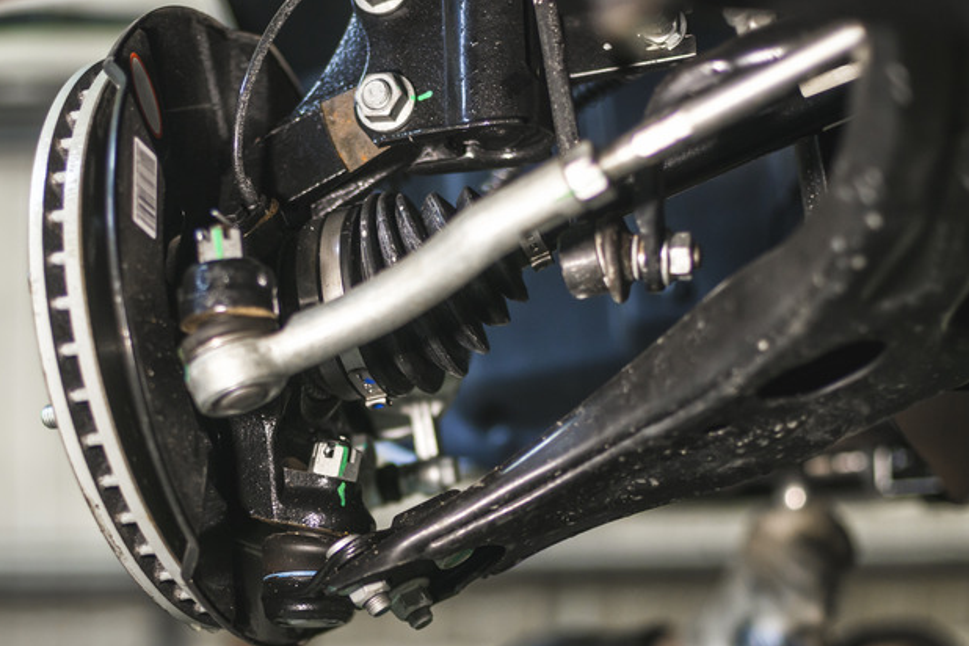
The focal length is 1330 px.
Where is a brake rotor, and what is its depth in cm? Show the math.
Position in the image: (124, 300)
Edge pixels: (134, 27), (162, 606)
Size in the image = √((162 − 134)² + (606 − 27)²) = 580 px
Actual size ≈ 28.0 cm
Distance from the camera = focal length × actual size ÷ size in the image = 1330 × 28.0 ÷ 580 = 64.2 cm
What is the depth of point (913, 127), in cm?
50.8
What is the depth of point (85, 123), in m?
0.643
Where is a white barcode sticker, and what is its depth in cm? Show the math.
Position in the image: (145, 188)
Edge pixels: (137, 137), (152, 239)
Size in the image = √((152 − 137)² + (239 − 137)²) = 103 px
Actual size ≈ 5.0 cm
Distance from the camera = focal length × actual size ÷ size in the image = 1330 × 5.0 ÷ 103 = 64.6 cm
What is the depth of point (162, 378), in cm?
63.8
